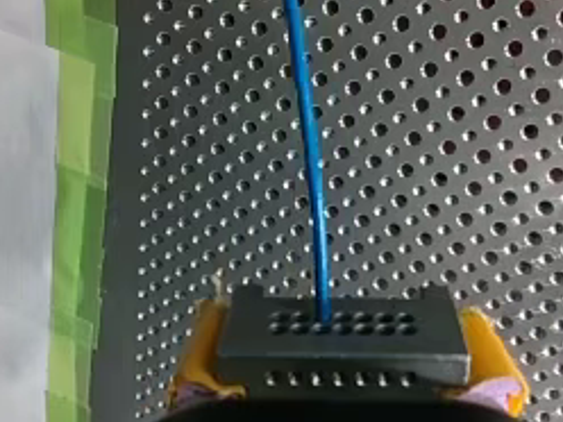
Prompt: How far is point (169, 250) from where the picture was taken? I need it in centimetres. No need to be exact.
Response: 49 cm.

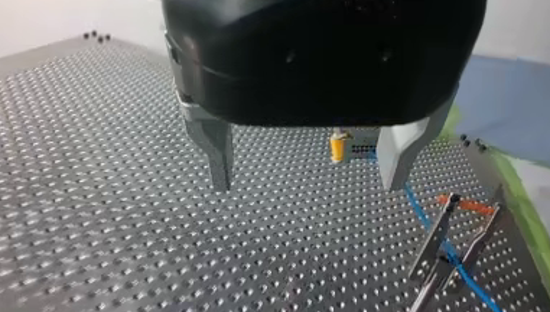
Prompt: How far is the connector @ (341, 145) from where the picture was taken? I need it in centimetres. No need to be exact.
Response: 41 cm.

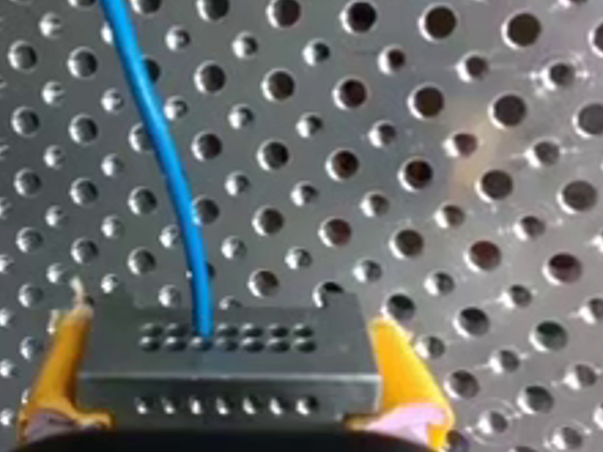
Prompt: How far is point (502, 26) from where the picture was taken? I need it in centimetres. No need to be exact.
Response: 21 cm.

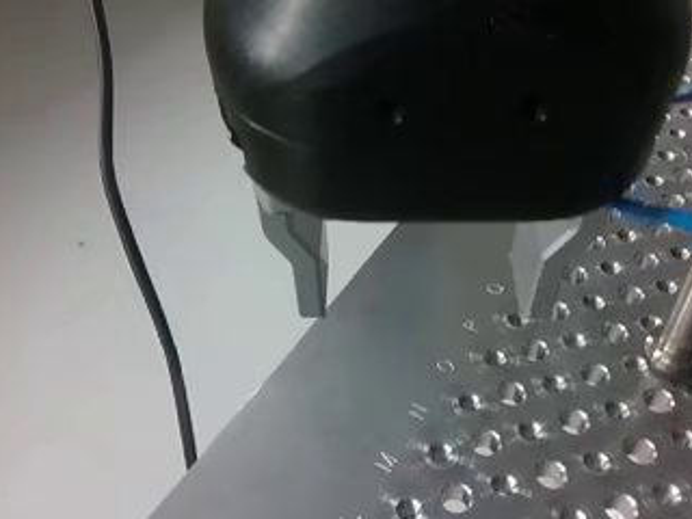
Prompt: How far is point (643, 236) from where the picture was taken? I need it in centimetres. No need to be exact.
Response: 25 cm.

